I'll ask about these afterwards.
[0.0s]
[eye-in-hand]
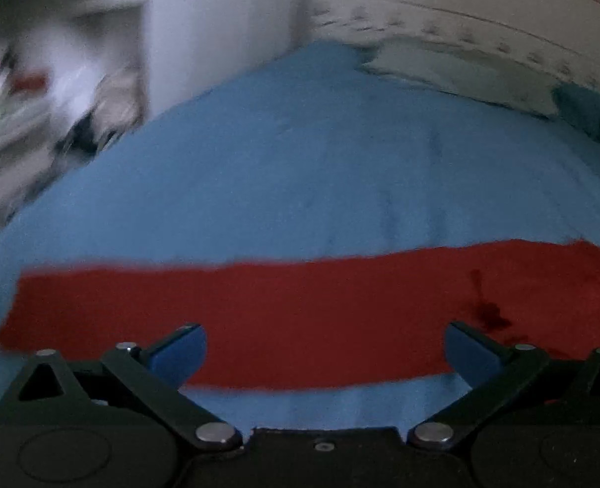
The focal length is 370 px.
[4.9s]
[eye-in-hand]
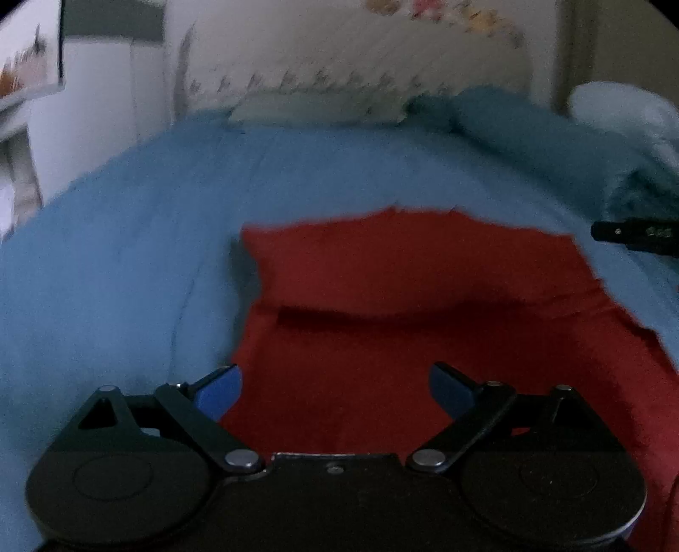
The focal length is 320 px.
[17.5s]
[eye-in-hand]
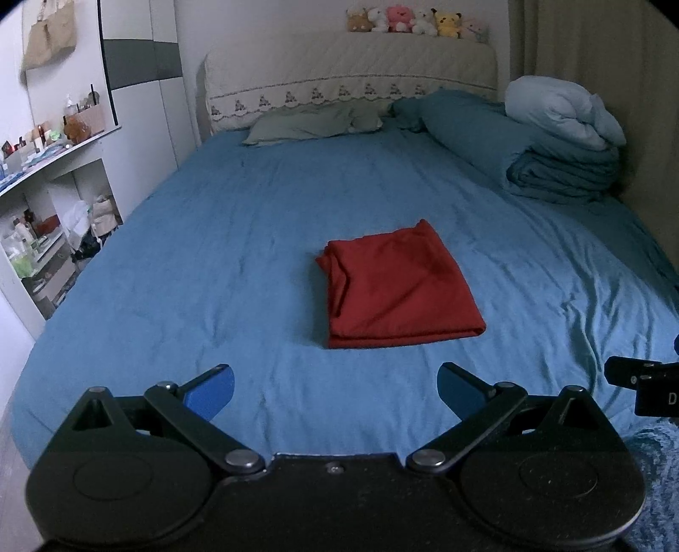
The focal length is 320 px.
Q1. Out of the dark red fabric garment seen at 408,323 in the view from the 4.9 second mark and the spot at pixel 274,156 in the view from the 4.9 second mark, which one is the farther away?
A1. the spot at pixel 274,156 in the view from the 4.9 second mark

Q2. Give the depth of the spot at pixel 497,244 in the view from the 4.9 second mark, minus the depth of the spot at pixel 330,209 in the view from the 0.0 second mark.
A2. -6.5 centimeters

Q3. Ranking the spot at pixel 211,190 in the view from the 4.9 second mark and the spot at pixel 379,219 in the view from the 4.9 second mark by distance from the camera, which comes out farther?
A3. the spot at pixel 211,190 in the view from the 4.9 second mark

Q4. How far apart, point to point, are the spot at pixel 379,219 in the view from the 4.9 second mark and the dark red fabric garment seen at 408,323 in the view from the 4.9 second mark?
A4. about 16.6 centimeters

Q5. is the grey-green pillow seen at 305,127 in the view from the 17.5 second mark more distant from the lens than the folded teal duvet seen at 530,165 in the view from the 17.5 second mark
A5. yes

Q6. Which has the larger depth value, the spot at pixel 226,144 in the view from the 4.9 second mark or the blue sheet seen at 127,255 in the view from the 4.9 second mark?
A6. the spot at pixel 226,144 in the view from the 4.9 second mark

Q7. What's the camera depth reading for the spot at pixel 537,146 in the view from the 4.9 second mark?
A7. about 63.9 centimeters

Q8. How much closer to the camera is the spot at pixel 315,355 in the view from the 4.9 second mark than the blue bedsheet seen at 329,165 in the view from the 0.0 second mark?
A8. 26.7 centimeters

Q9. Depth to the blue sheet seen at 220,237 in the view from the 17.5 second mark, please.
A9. about 61.6 centimeters

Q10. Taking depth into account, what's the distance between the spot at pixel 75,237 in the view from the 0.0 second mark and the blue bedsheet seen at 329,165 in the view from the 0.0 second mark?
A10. about 32.7 centimeters

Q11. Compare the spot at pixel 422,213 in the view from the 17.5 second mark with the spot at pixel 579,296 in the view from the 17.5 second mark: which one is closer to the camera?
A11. the spot at pixel 579,296 in the view from the 17.5 second mark

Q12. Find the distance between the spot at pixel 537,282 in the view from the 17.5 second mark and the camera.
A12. about 47.6 centimeters

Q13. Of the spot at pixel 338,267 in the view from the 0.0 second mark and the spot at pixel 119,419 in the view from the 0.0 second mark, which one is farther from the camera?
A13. the spot at pixel 338,267 in the view from the 0.0 second mark

